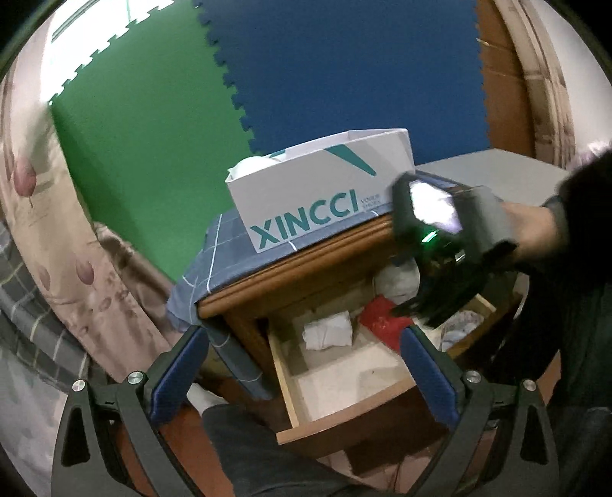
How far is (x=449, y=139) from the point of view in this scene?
0.689 meters

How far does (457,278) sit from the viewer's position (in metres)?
0.177

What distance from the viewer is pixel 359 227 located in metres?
0.316

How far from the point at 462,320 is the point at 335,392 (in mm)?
247

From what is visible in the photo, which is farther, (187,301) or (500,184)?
(187,301)

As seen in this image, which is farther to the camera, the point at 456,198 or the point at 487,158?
the point at 487,158

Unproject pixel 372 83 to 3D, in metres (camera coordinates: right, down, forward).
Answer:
(0.211, -0.550, 0.559)

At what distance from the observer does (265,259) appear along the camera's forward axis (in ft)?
0.998

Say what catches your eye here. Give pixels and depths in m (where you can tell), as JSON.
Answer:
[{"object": "red garment", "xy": [383, 321], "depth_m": 0.394}, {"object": "cabinet", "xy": [306, 283]}, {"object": "white box", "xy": [321, 199], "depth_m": 0.324}]

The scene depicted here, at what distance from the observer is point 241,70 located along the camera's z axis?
1.573ft

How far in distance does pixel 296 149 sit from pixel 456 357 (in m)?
0.486

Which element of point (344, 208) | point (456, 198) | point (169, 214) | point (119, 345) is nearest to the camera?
point (456, 198)

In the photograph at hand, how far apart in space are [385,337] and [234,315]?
0.837ft

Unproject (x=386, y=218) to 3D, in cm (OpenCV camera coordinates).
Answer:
(11.8, -6.0, 31.9)

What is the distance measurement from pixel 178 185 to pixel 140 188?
0.449 ft

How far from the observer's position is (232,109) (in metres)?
0.546

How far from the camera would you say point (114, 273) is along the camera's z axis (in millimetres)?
511

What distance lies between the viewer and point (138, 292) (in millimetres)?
656
